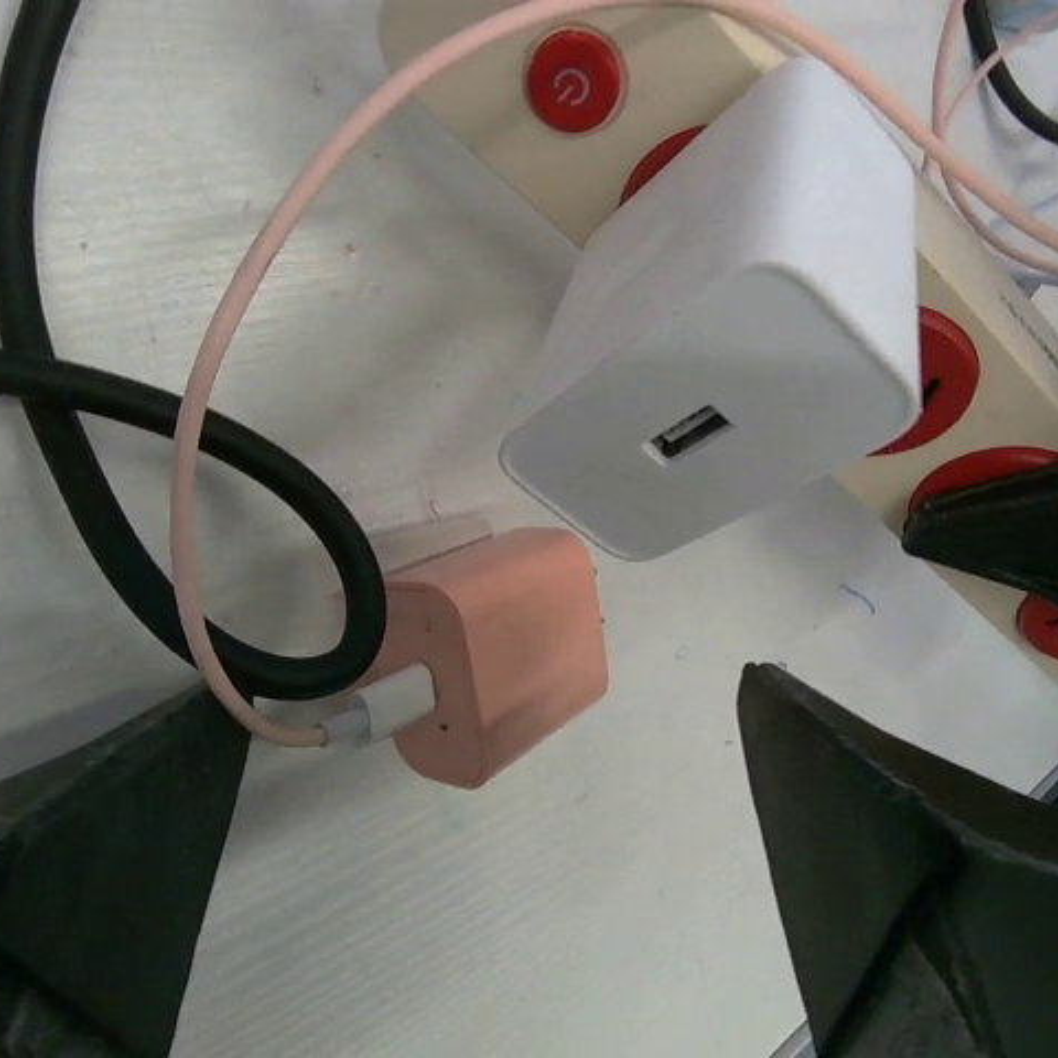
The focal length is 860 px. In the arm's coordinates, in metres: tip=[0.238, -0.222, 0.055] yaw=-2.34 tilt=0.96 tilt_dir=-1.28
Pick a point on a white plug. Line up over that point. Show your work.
White plug: pixel (730, 358)
Spot straight below the gripper: (464, 667)
Offset right in the image ~ -0.003 m
Offset up in the image ~ 0.047 m
Image right, in the arm's axes = (cos(yaw), sin(yaw)) = (cos(-2.34), sin(-2.34)) = (-0.696, -0.718)
Image up, in the arm's axes = (-sin(yaw), cos(yaw)) = (0.718, -0.696)
Move = offset right * image right + offset up * image up = -0.003 * (-0.696, -0.718) + 0.047 * (0.718, -0.696) = (0.036, -0.031) m
Target = tip + move = (0.238, -0.222) + (0.036, -0.031) = (0.274, -0.253) m
Distance to move = sqrt(0.036**2 + (-0.031)**2) = 0.048 m
Lined up already (within 0.02 m)? 0.048 >= 0.02, so no
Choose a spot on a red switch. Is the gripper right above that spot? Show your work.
Red switch: pixel (571, 71)
Spot straight below the gripper: (464, 667)
Offset right in the image ~ 0.004 m
Offset up in the image ~ 0.098 m
Image right, in the arm's axes = (cos(yaw), sin(yaw)) = (cos(-2.34), sin(-2.34)) = (-0.696, -0.718)
Image up, in the arm's axes = (-sin(yaw), cos(yaw)) = (0.718, -0.696)
Move = offset right * image right + offset up * image up = 0.004 * (-0.696, -0.718) + 0.098 * (0.718, -0.696) = (0.068, -0.071) m
Target = tip + move = (0.238, -0.222) + (0.068, -0.071) = (0.306, -0.293) m
Distance to move = sqrt(0.068**2 + (-0.071)**2) = 0.098 m
Lined up (within 0.02 m)? 0.098 >= 0.02, so no
